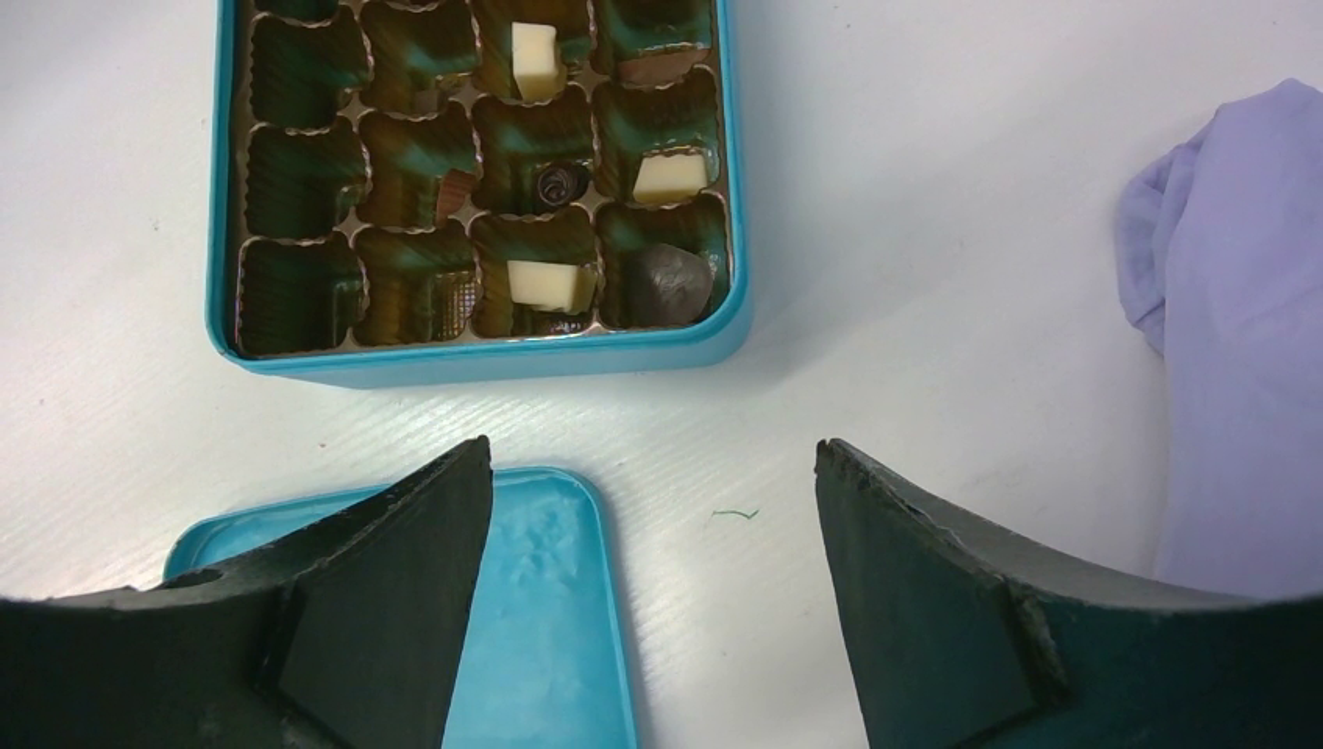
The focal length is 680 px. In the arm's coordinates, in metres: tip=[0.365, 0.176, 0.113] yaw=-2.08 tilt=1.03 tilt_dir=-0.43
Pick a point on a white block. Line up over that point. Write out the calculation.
White block: at (673, 175)
Spot straight below the gripper: (692, 459)
Offset right in the image ≈ -0.002 m
Offset up in the image ≈ 0.098 m
Image right, in the arm's axes = (cos(yaw), sin(yaw)) = (cos(-2.08), sin(-2.08)) = (-0.487, -0.873)
Image up, in the arm's axes = (-sin(yaw), cos(yaw)) = (0.873, -0.487)
Move = offset right × image right + offset up × image up = -0.002 × (-0.487, -0.873) + 0.098 × (0.873, -0.487) = (0.087, -0.046) m
Goal = tip + move = (0.365, 0.176) + (0.087, -0.046) = (0.452, 0.130) m
Length of the move = √(0.087² + (-0.046)²) = 0.098 m
Lined up to begin with (within 0.02 m)? 0.098 ≥ 0.02, so no
